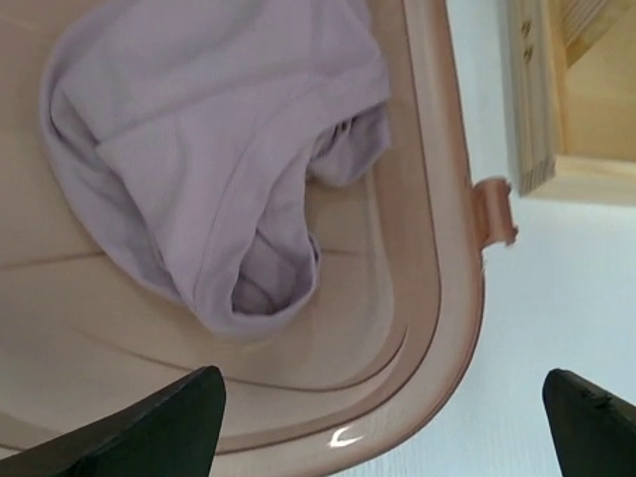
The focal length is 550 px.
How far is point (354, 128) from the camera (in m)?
0.358
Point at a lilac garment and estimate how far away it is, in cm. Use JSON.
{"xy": [216, 86], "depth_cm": 31.1}
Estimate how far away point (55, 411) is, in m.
0.302
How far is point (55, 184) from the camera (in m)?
0.343
